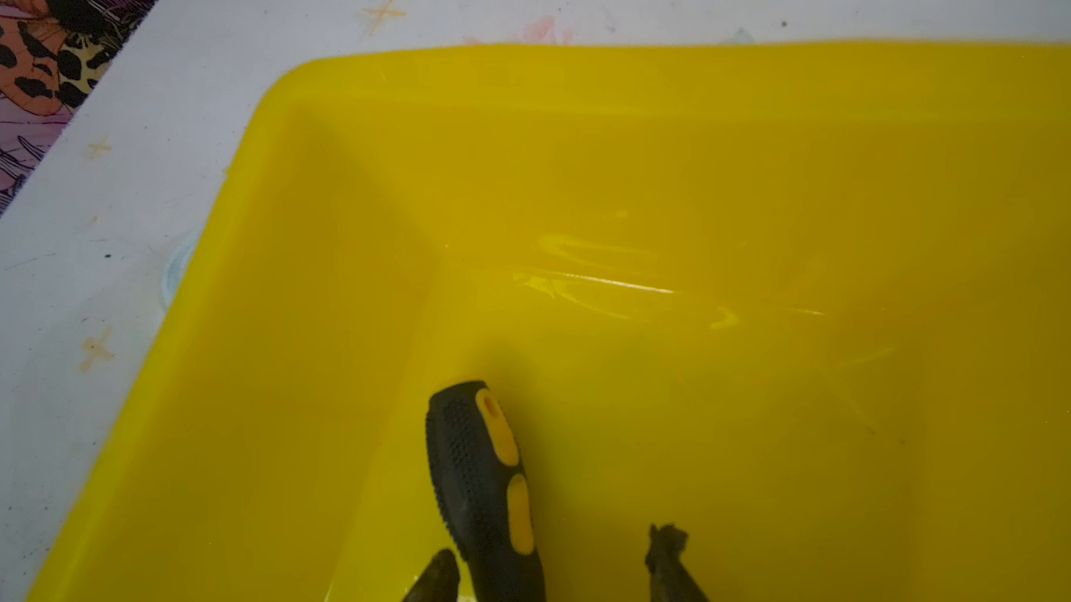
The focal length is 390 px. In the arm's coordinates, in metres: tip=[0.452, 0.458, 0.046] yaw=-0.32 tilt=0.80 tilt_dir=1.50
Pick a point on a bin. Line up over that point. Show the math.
Bin: at (794, 94)
Going straight down, the gripper lands at: (570, 546)
Gap right in the picture ≈ 0.053 m
Gap up in the picture ≈ 0.075 m
Picture right, in the arm's axes = (cos(yaw), sin(yaw)) = (cos(-0.32), sin(-0.32)) = (0.949, -0.315)
Picture up, in the arm's axes = (-sin(yaw), cos(yaw)) = (0.315, 0.949)
Move = gap right × picture right + gap up × picture up = 0.053 × (0.949, -0.315) + 0.075 × (0.315, 0.949) = (0.074, 0.054) m
New position = tip + move = (0.452, 0.458) + (0.074, 0.054) = (0.526, 0.512) m
Distance to move = √(0.074² + 0.054²) = 0.092 m
Lined up to begin with (within 0.02 m)? 0.092 ≥ 0.02, so no
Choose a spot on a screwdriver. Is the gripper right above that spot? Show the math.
Screwdriver: at (482, 490)
Going straight down, the gripper lands at: (570, 546)
Gap right in the picture ≈ -0.019 m
Gap up in the picture ≈ 0.015 m
Picture right, in the arm's axes = (cos(yaw), sin(yaw)) = (cos(-0.32), sin(-0.32)) = (0.949, -0.315)
Picture up, in the arm's axes = (-sin(yaw), cos(yaw)) = (0.315, 0.949)
Move = gap right × picture right + gap up × picture up = -0.019 × (0.949, -0.315) + 0.015 × (0.315, 0.949) = (-0.013, 0.020) m
New position = tip + move = (0.452, 0.458) + (-0.013, 0.020) = (0.439, 0.478) m
Distance to move = √((-0.013)² + 0.020²) = 0.024 m
Lined up (within 0.02 m)? 0.024 ≥ 0.02, so no
